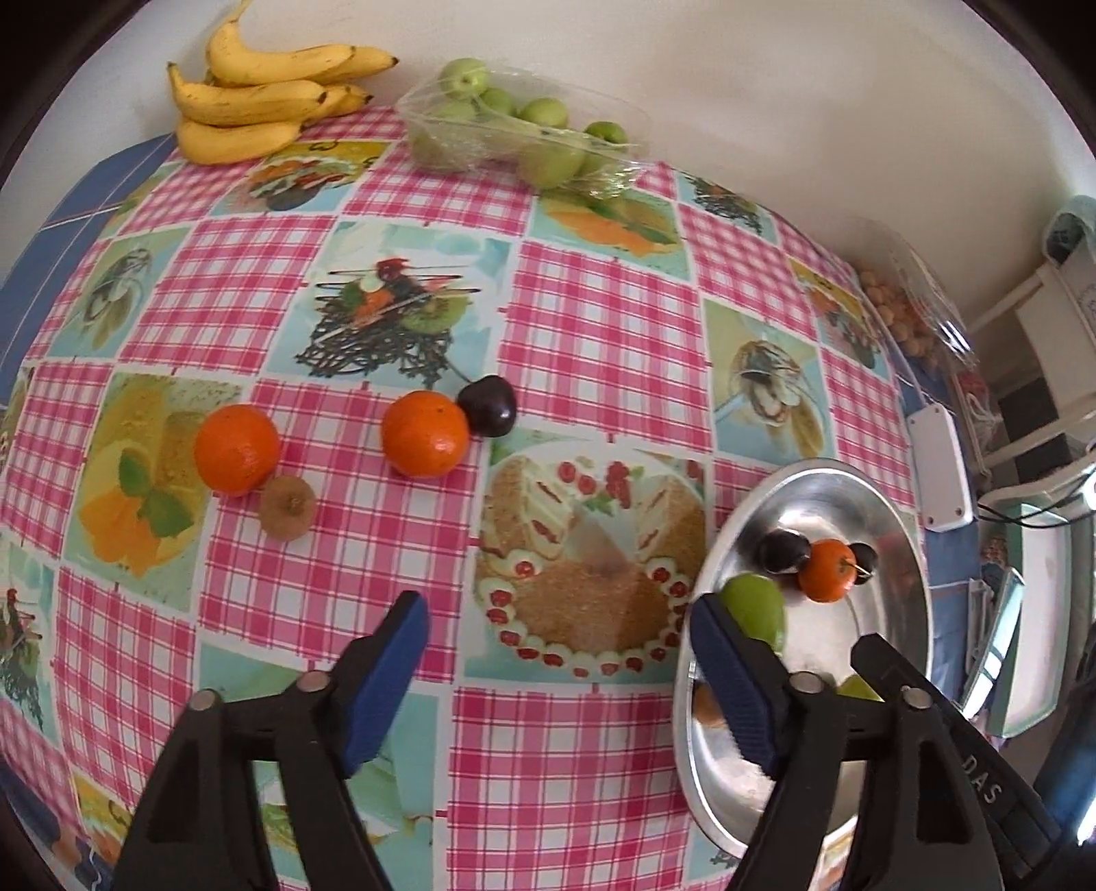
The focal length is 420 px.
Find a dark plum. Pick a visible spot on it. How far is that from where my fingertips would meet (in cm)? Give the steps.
Where the fingertips would meet: pixel (555, 592), depth: about 13.1 cm
Dark plum: pixel (488, 406), depth: about 17.3 cm
Forward = object depth - fingertip depth = 17.3 - 13.1 = 4.2 cm
Right of the fingertips: about -2.8 cm
Down from the fingertips: about -6.7 cm
Distance = sqrt(forward^2 + right^2 + down^2) = sqrt(4.2^2 + (-2.8)^2 + (-6.7)^2) = 8.4 cm
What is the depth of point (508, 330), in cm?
20.7
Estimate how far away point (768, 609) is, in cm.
16.9
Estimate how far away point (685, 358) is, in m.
0.233
